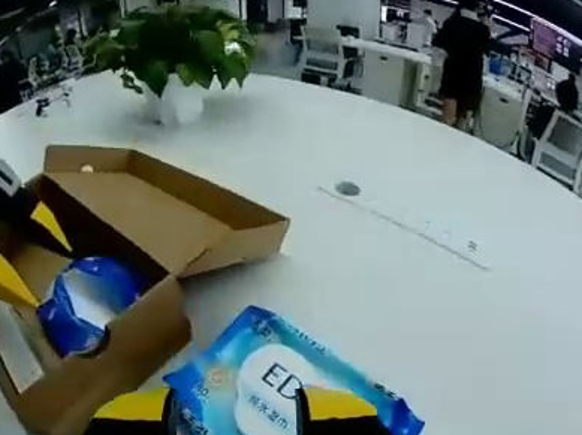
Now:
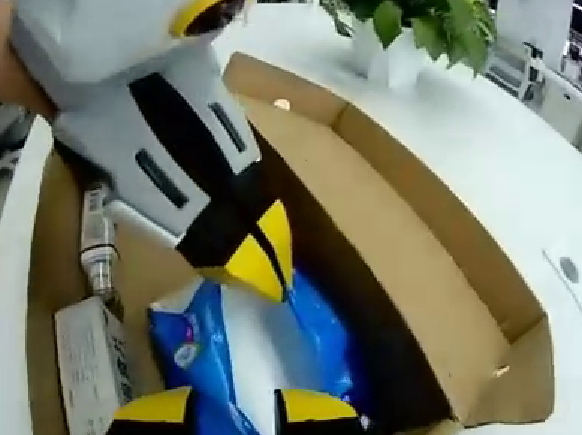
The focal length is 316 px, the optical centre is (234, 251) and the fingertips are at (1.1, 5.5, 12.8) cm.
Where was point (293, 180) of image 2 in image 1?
[85, 209]
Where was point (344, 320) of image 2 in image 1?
[128, 268]
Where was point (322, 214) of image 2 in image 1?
[99, 219]
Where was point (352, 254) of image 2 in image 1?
[115, 233]
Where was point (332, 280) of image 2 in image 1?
[119, 252]
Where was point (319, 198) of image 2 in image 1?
[96, 213]
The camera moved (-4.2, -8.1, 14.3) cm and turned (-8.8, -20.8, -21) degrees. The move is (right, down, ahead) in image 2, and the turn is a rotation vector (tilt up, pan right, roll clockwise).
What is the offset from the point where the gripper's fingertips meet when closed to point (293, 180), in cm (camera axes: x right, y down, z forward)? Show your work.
In image 1: (85, 209)
Lens distortion: too large to triangulate
Depth ≈ 17.4 cm
Right of the camera ≈ 3.4 cm
Down from the camera ≈ -4.1 cm
Offset = (right, down, depth) - fingertips = (3.4, -4.1, 17.4) - (1.1, 5.5, 12.8) = (2.3, -9.6, 4.6) cm
Would closing now pinch that exact spot? no
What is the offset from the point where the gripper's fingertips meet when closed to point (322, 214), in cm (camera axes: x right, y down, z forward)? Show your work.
In image 1: (99, 219)
Lens distortion: too large to triangulate
Depth ≈ 15.6 cm
Right of the camera ≈ 4.5 cm
Down from the camera ≈ -1.9 cm
Offset = (right, down, depth) - fingertips = (4.5, -1.9, 15.6) - (1.1, 5.5, 12.8) = (3.4, -7.4, 2.8) cm
Would closing now pinch that exact spot? no
